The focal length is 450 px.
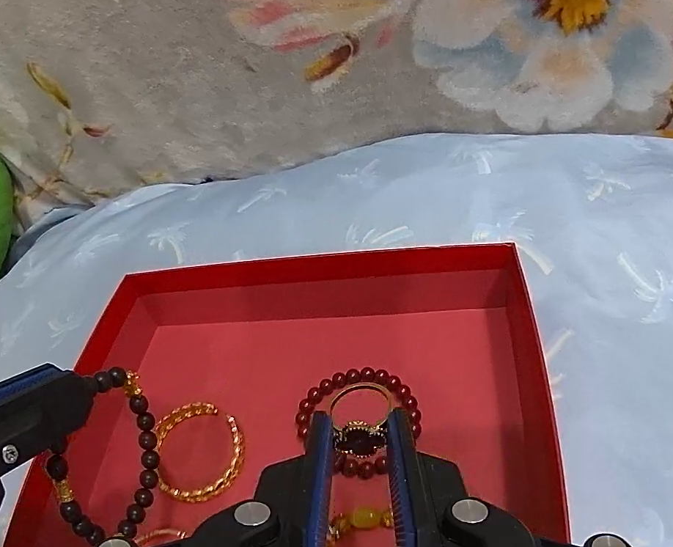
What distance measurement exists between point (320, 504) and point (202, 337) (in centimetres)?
22.2

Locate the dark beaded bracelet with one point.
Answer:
(148, 459)

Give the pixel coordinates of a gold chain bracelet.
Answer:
(201, 452)

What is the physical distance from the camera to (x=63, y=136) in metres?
0.426

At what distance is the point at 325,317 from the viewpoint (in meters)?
0.275

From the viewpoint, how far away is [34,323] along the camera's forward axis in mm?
333

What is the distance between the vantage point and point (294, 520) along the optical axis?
7.5cm

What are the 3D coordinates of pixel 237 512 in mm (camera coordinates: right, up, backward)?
(-19, -44, -74)

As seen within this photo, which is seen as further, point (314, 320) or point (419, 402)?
point (314, 320)

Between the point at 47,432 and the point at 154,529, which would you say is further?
the point at 154,529

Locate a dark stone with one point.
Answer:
(359, 438)

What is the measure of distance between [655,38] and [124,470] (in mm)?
477

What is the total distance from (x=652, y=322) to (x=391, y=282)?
0.155 meters

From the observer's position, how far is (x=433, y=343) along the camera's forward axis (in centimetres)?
24.4

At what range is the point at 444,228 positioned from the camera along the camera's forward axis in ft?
0.921

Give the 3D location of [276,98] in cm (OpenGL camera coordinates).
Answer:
(-5.4, 15.5, -38.0)

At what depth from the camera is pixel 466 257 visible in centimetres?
23.2

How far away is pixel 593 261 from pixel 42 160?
1.872 ft

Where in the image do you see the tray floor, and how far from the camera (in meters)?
(322, 335), 0.266 meters

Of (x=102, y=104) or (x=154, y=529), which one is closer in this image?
(x=154, y=529)

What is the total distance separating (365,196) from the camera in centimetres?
31.9
